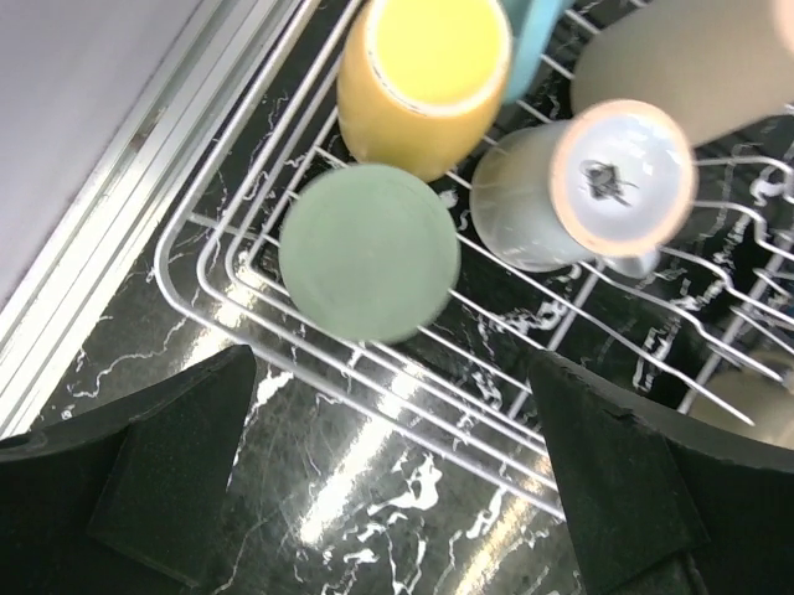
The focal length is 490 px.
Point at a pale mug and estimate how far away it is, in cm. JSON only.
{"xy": [614, 174], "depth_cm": 21.1}
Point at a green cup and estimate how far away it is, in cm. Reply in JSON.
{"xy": [369, 252], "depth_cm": 15.9}
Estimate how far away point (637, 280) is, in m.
0.34
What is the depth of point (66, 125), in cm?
27.4
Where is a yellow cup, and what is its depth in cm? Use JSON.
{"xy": [422, 81], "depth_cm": 18.2}
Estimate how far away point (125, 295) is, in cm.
29.5
